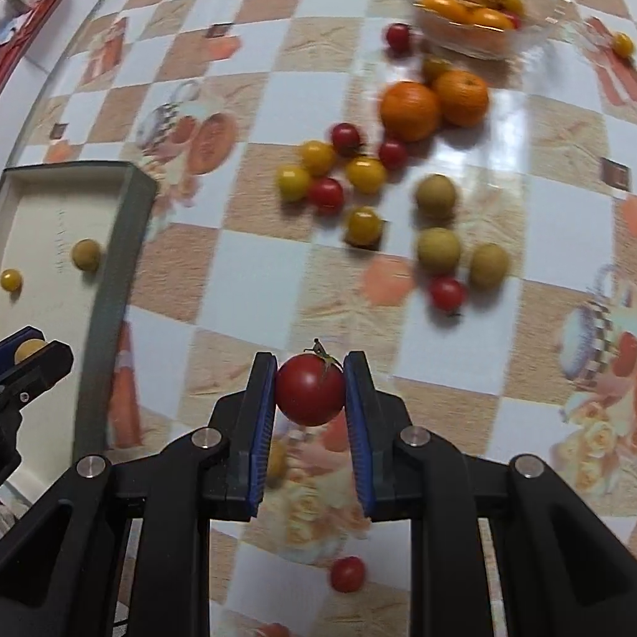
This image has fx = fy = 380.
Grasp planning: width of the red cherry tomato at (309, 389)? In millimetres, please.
About 21 mm

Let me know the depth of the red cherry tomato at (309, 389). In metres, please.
About 0.102 m

